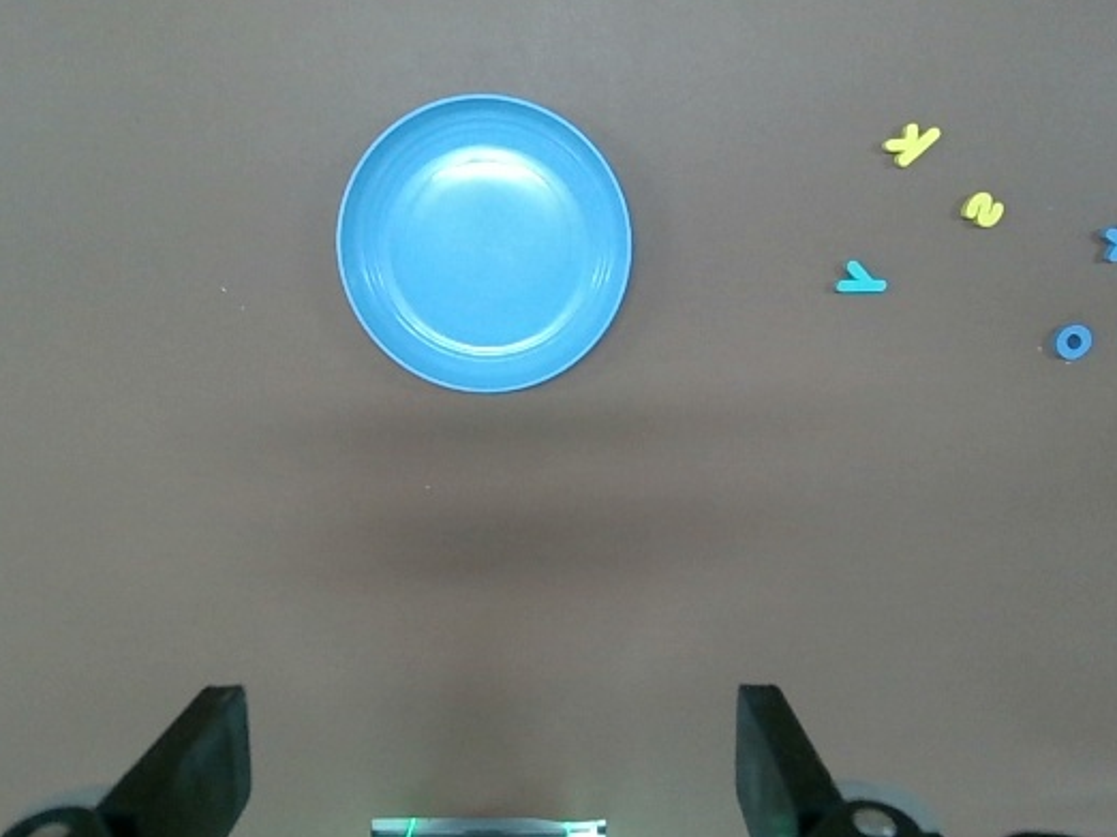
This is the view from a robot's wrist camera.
the blue plate at x=482, y=230 how wide
Answer in cm. Just the number.
Answer: 19.6
What is the distance between the camera and the blue plate at x=482, y=230? Answer in cm. Just the number.
Answer: 57.0
